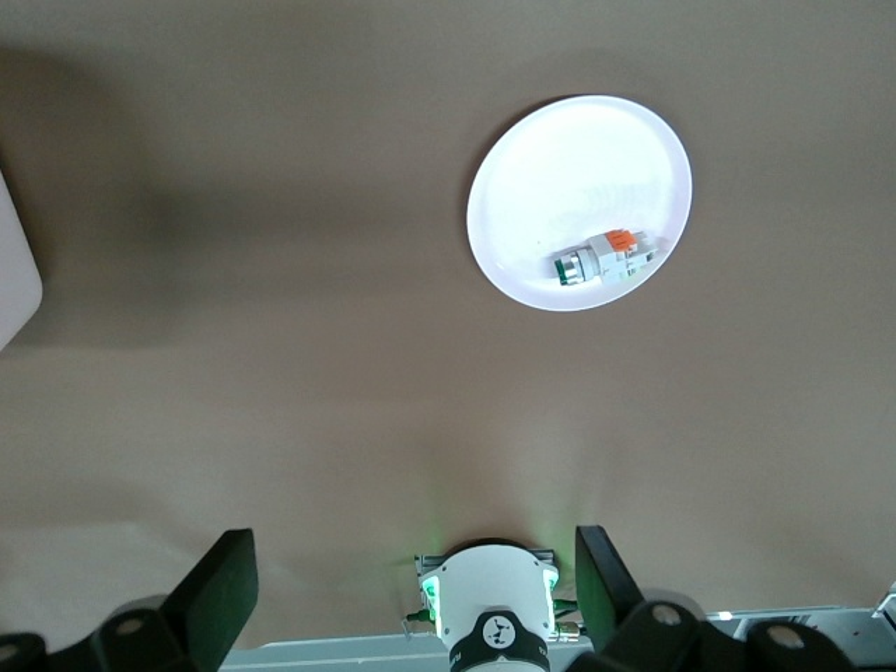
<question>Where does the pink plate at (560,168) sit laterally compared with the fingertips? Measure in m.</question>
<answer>Approximately 0.102 m right.</answer>
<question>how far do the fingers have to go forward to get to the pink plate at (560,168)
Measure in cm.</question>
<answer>That'd be 29.5 cm.</answer>
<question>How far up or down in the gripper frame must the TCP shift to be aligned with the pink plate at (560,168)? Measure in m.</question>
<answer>It's 0.164 m up in the gripper's frame.</answer>
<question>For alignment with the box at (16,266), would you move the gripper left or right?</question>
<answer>left</answer>
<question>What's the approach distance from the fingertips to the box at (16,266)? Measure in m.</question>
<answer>Close to 0.274 m.</answer>
